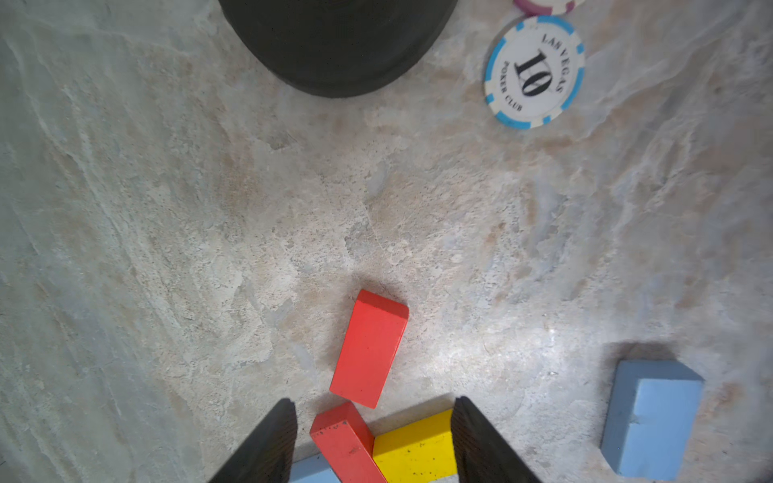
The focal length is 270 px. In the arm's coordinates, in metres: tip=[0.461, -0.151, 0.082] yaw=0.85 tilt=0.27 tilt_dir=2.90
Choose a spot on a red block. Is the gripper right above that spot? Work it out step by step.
Red block: pixel (379, 316)
Spot straight below the gripper: (387, 333)
Error right in the image ≈ -0.004 m
Error up in the image ≈ 0.009 m
Image right, in the arm's axes = (cos(yaw), sin(yaw)) = (cos(0.85), sin(0.85)) = (0.660, 0.751)
Image up, in the arm's axes = (-sin(yaw), cos(yaw)) = (-0.751, 0.660)
Move = error right * image right + error up * image up = -0.004 * (0.660, 0.751) + 0.009 * (-0.751, 0.660) = (-0.009, 0.003) m
Goal = tip + move = (0.461, -0.151) + (-0.009, 0.003) = (0.452, -0.148) m
Distance to move = sqrt((-0.009)^2 + 0.003^2) = 0.009 m
Lined up (within 0.02 m)? 0.009 < 0.02, so yes
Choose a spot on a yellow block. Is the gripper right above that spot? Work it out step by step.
Yellow block: pixel (414, 450)
Spot straight below the gripper: (387, 333)
Error right in the image ≈ 0.017 m
Error up in the image ≈ -0.072 m
Image right, in the arm's axes = (cos(yaw), sin(yaw)) = (cos(0.85), sin(0.85)) = (0.660, 0.751)
Image up, in the arm's axes = (-sin(yaw), cos(yaw)) = (-0.751, 0.660)
Move = error right * image right + error up * image up = 0.017 * (0.660, 0.751) + (-0.072) * (-0.751, 0.660) = (0.065, -0.035) m
Goal = tip + move = (0.461, -0.151) + (0.065, -0.035) = (0.526, -0.186) m
Distance to move = sqrt(0.065^2 + (-0.035)^2) = 0.074 m
Lined up (within 0.02 m)? 0.074 >= 0.02, so no
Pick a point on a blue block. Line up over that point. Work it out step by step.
Blue block: pixel (658, 388)
Spot straight below the gripper: (387, 333)
Error right in the image ≈ 0.133 m
Error up in the image ≈ -0.019 m
Image right, in the arm's axes = (cos(yaw), sin(yaw)) = (cos(0.85), sin(0.85)) = (0.660, 0.751)
Image up, in the arm's axes = (-sin(yaw), cos(yaw)) = (-0.751, 0.660)
Move = error right * image right + error up * image up = 0.133 * (0.660, 0.751) + (-0.019) * (-0.751, 0.660) = (0.102, 0.087) m
Goal = tip + move = (0.461, -0.151) + (0.102, 0.087) = (0.563, -0.064) m
Distance to move = sqrt(0.102^2 + 0.087^2) = 0.134 m
Lined up already (within 0.02 m)? 0.134 >= 0.02, so no
